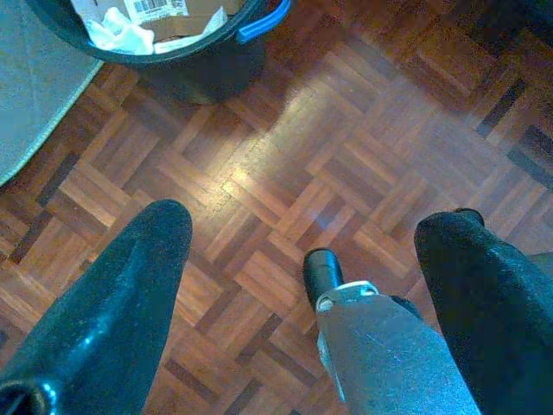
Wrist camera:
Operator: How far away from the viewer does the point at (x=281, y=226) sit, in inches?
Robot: around 25.4 inches
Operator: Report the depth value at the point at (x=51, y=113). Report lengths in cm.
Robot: around 61.6 centimeters
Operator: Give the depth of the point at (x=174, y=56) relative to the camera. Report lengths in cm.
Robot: around 35.1 centimeters
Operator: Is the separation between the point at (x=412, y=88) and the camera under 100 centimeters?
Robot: yes
